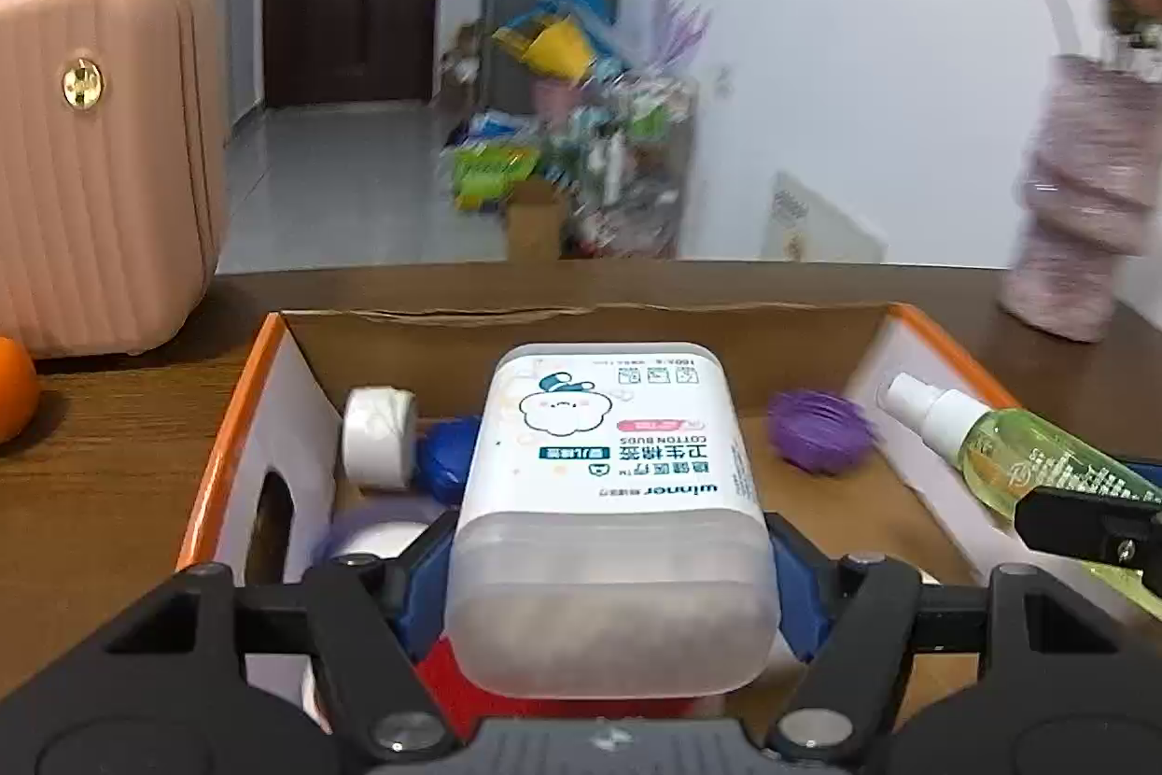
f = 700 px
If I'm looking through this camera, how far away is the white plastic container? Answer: Roughly 12.0cm.
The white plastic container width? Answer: roughly 5.6cm
